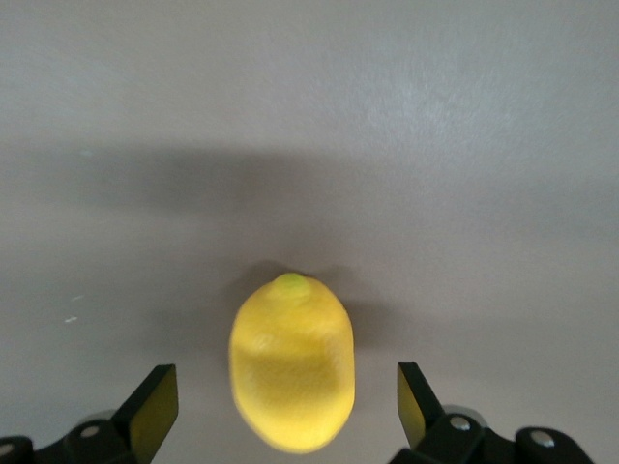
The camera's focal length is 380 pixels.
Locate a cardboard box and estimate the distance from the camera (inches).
Not in this picture.
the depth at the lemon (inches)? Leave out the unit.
6
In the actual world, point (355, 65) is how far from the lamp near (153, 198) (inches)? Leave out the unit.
Can't see any lamp.
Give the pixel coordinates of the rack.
Not in this picture.
